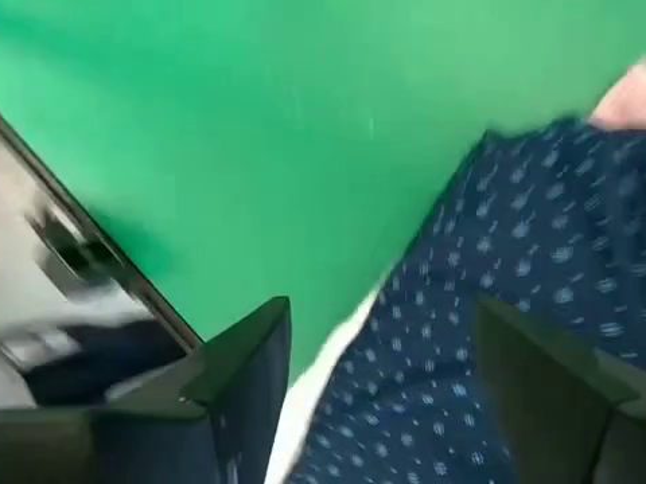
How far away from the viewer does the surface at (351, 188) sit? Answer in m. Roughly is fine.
0.32 m
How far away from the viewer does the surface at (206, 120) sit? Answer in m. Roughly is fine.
0.36 m
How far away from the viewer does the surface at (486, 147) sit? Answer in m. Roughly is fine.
0.26 m
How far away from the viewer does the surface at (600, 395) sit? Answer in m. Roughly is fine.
0.06 m
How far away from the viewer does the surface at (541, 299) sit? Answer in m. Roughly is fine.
0.22 m
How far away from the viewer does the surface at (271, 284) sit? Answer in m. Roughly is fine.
0.36 m
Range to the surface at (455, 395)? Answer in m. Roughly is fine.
0.23 m
